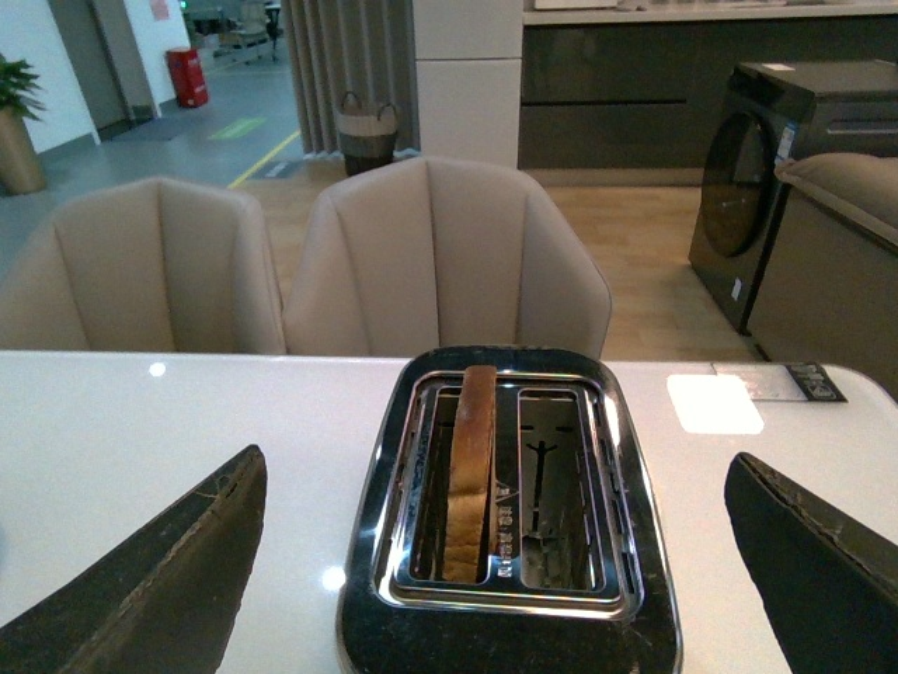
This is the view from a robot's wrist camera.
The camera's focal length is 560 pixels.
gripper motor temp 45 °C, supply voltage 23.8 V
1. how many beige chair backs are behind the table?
two
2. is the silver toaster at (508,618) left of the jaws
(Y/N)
N
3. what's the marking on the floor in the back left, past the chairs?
There's a yellow line running along the floor.
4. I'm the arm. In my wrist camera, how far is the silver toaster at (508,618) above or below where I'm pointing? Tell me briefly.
Around 15.1 centimetres down, I think.
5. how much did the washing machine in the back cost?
can't tell from the photo
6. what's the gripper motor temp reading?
45 °C
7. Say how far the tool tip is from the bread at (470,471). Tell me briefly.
Looks like 17.8 centimetres.
